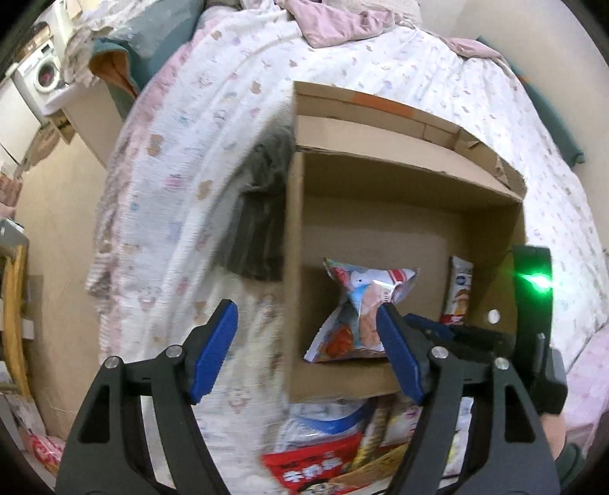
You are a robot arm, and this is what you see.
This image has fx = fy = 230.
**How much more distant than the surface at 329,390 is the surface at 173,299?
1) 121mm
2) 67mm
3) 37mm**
2

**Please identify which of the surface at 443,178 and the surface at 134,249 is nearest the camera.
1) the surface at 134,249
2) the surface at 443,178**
2

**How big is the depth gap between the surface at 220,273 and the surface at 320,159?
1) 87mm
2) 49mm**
1

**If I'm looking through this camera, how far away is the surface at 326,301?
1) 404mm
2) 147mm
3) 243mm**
3

